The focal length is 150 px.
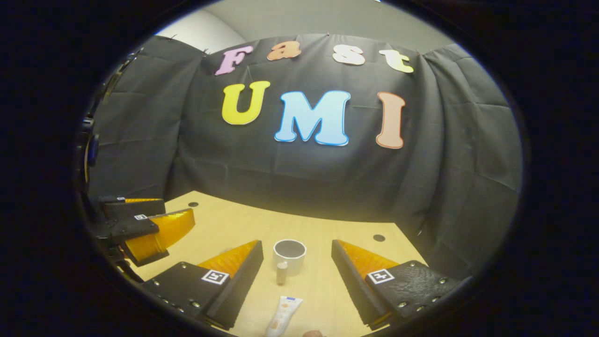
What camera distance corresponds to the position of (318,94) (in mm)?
644

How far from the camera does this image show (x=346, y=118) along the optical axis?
0.613 meters

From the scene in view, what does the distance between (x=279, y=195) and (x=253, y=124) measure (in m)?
0.433

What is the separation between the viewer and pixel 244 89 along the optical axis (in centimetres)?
72.6

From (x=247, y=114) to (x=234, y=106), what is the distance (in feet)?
0.418

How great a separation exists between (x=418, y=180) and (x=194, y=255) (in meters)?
0.963

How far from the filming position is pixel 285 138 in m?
0.693

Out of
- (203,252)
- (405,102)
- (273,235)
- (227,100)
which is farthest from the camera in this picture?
(227,100)

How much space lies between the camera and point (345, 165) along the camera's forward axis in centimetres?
63.5

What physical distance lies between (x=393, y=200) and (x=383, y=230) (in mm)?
187

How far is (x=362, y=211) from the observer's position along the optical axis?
65.9cm

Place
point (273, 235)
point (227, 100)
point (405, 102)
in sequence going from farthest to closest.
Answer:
point (227, 100) → point (405, 102) → point (273, 235)

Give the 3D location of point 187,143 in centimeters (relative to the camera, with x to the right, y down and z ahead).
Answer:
(-76.5, -23.0, 79.8)

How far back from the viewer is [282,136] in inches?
27.43

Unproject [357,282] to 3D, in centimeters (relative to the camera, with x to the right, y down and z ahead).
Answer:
(3.6, 7.8, 6.6)

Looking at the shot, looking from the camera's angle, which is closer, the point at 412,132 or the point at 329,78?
the point at 412,132

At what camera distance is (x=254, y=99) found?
0.722 meters

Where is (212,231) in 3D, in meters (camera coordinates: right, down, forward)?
(-0.306, 0.230, 0.422)

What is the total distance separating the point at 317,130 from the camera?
0.654 meters

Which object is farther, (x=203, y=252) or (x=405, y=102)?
(x=405, y=102)

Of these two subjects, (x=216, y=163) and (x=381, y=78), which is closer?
(x=381, y=78)

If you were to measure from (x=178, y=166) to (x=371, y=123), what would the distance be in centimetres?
123.1

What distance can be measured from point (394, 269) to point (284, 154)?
66.9 centimetres
